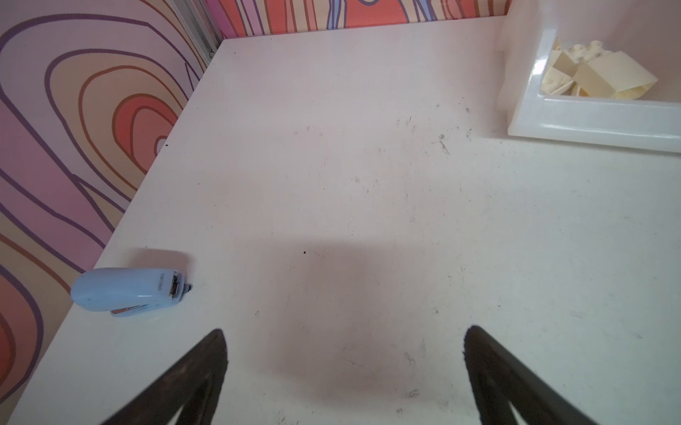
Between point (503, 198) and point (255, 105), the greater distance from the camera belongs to point (255, 105).
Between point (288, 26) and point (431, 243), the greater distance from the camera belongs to point (288, 26).
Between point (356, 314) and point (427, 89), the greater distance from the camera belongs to point (427, 89).
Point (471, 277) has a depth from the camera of 6.6 in.
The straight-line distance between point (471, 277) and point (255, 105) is 11.1 in.
